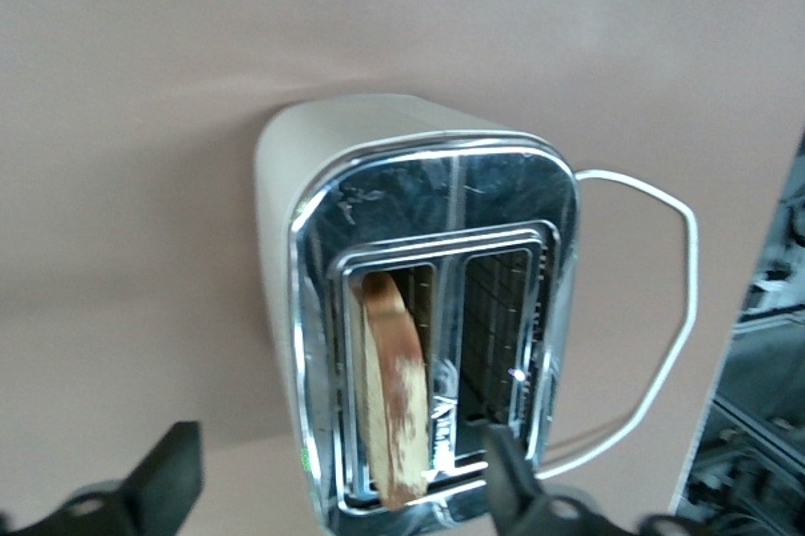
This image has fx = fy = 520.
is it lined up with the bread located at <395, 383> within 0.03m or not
Yes.
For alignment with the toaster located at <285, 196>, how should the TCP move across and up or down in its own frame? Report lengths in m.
left by 0.032, up by 0.076
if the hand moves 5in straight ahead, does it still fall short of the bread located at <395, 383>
No.
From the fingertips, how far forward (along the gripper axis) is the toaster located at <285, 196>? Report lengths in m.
0.078
